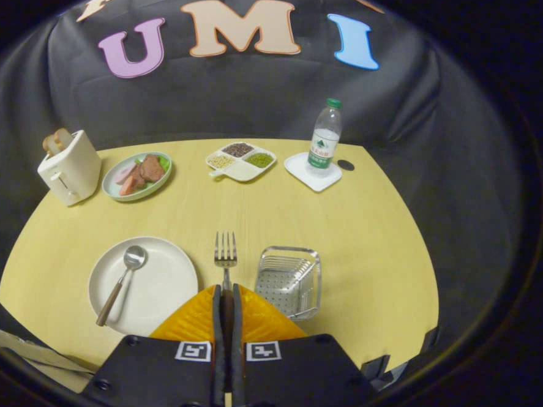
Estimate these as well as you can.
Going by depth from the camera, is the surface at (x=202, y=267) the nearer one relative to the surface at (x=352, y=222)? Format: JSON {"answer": true}
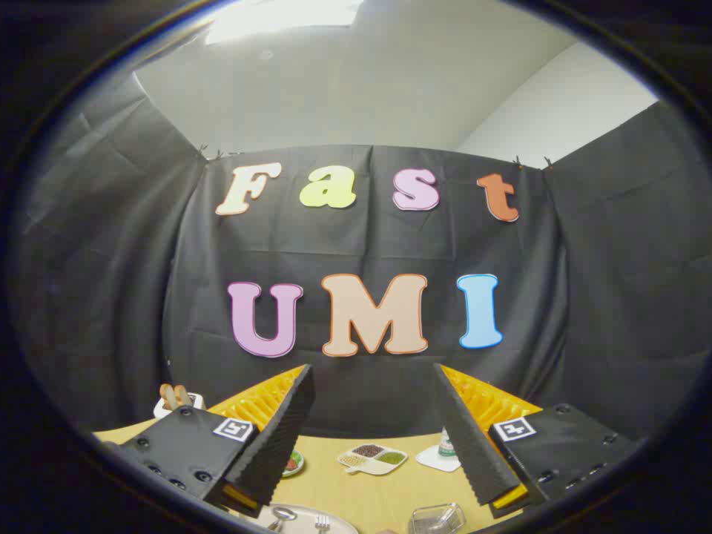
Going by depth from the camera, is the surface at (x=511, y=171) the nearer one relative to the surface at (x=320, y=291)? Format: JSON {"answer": false}
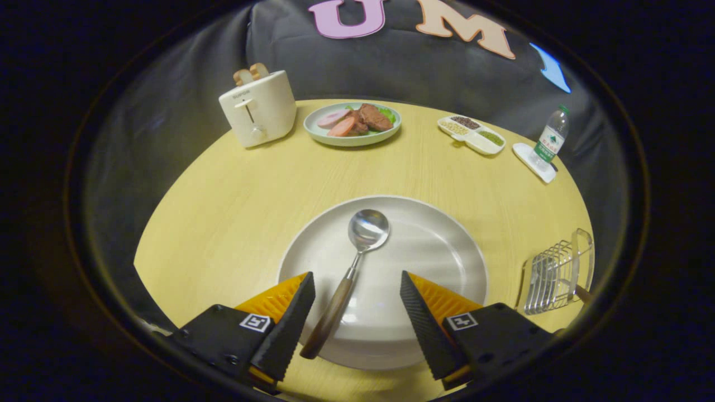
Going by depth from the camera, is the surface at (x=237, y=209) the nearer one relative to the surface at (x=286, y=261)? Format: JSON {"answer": false}
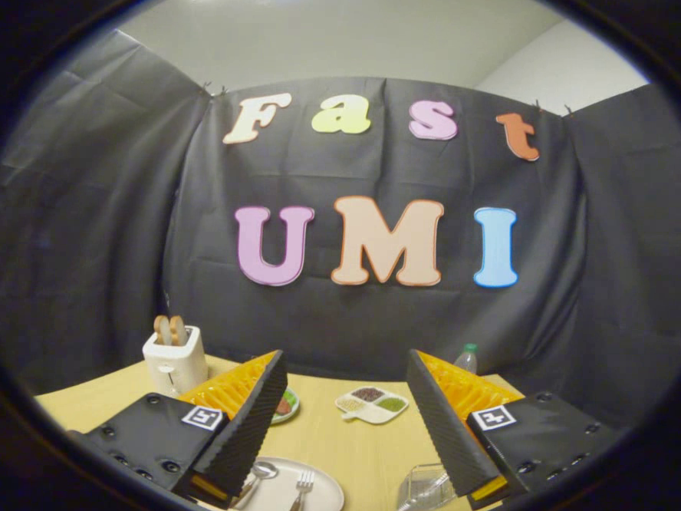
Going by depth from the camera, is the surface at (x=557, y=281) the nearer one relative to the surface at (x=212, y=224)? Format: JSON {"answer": true}
